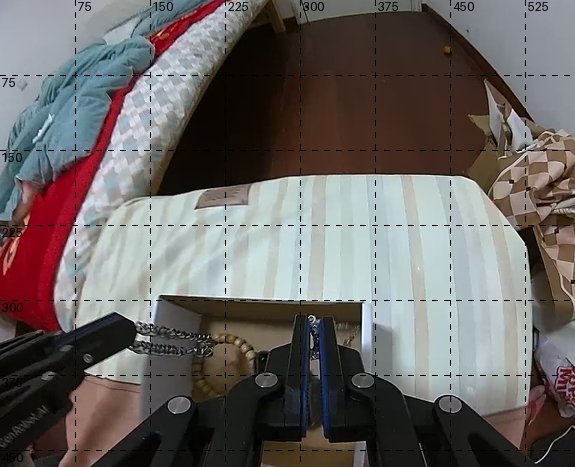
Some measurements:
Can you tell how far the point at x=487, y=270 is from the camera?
I'd say 20.6 centimeters.

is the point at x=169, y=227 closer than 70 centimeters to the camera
yes

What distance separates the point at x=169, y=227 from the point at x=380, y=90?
I get 107.1 centimeters.

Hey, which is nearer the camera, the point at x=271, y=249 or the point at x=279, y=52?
The point at x=271, y=249 sits closer.

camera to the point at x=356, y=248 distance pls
Roughly 26.5 centimeters from the viewpoint.

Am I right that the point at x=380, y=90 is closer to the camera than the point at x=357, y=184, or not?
no

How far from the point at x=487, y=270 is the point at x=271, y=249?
Best guess: 21.6 centimeters.

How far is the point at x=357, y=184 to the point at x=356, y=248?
That's roughly 7.6 centimeters.

